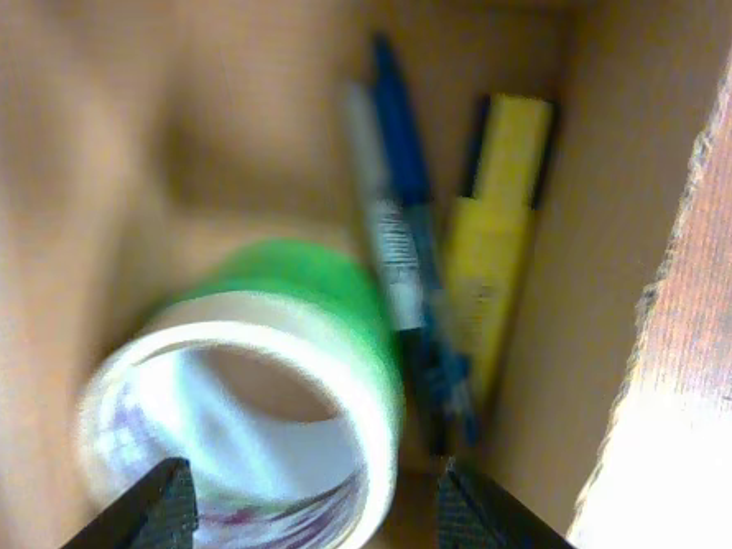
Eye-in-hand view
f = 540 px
Prompt: Find the distance between the blue pen at <410, 179> and the camera. Use meters.
Response: 0.181 metres.

Prompt: Find the distance between the yellow highlighter at <491, 230> and the camera. Use meters.
Response: 0.179 metres.

Prompt: Is the yellow highlighter at <491, 230> right of the gripper or left of it?
Response: Right.

Prompt: up or down in the cam view to aim at the blue pen at <410, 179>
Response: Up.

Prompt: Am I to the right of the blue pen at <410, 179>, meaning I should slide left?
Response: No.

